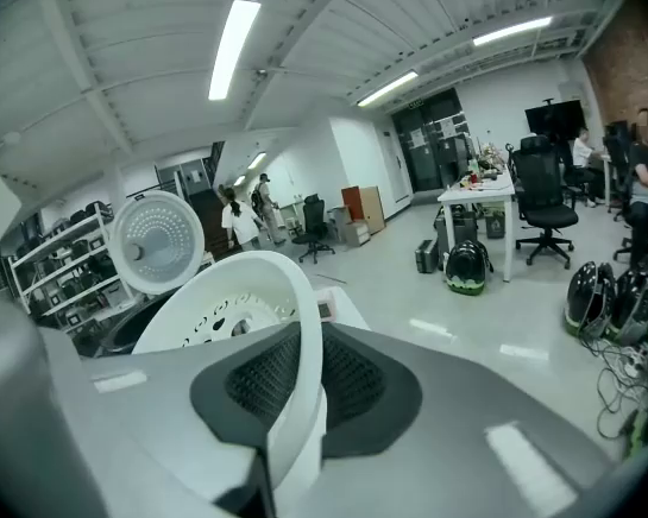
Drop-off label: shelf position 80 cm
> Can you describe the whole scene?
This is a wide fisheye view of a bright office or workshop with a white ceiling, strip lights and a shiny pale floor. There are desks, black office chairs, shelves full of equipment and dark rounded packs on the floor, with several people around the room. A pale, round, perforated basket-like object is close to the camera.
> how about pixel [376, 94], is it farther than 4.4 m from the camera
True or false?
False
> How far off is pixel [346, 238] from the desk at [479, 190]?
Roughly 2.19 m
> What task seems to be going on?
Picking up or moving a white basket
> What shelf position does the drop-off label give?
The label gives a shelf position of 80 cm.
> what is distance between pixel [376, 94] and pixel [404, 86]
Roughly 1.10 m
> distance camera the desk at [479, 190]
Roughly 1.13 m
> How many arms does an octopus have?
Eight arms
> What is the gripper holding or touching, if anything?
It seems to be gripping the rim of a white perforated basket-like object between its dark textured pads.
